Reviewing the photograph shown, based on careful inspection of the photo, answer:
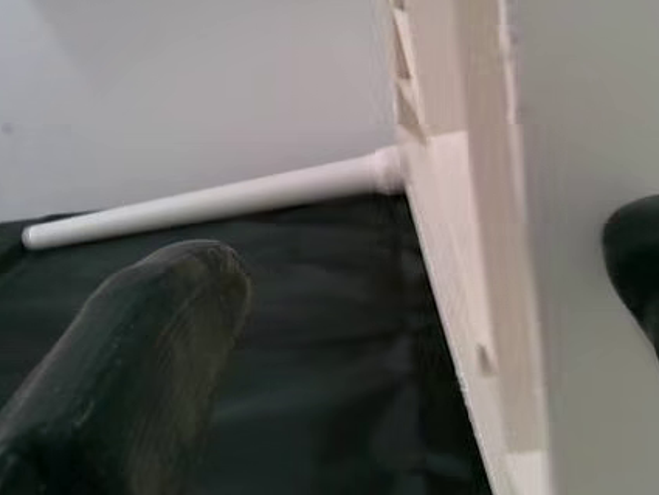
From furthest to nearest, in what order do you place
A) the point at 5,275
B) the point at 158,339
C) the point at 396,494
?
1. the point at 5,275
2. the point at 396,494
3. the point at 158,339

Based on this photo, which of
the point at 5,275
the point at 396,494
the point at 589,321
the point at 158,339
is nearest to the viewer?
the point at 158,339

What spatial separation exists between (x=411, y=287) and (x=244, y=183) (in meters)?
0.226

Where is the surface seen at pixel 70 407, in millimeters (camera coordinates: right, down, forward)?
(-24, 15, 61)

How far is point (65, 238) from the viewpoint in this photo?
2.030 feet

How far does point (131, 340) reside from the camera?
0.224 feet

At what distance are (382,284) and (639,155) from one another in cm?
36.6

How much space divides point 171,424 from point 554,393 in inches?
2.53

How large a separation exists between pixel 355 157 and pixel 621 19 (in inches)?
22.11

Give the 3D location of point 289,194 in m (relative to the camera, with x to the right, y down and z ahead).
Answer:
(-0.037, -0.050, 0.588)

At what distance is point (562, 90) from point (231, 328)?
58 millimetres

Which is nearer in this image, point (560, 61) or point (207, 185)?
point (560, 61)

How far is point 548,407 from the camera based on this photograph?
0.346 ft

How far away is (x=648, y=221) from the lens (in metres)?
0.084

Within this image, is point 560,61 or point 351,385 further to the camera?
point 351,385

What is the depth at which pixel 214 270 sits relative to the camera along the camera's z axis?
87mm

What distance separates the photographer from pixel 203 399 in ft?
0.272

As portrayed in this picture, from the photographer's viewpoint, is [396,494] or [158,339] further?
[396,494]

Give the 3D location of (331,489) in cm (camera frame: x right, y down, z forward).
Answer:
(0.1, 10.8, 29.4)

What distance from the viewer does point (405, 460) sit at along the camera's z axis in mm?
305

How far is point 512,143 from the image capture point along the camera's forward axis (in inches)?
3.52

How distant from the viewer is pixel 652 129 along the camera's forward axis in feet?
0.286

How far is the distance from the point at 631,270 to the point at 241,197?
52.3 centimetres
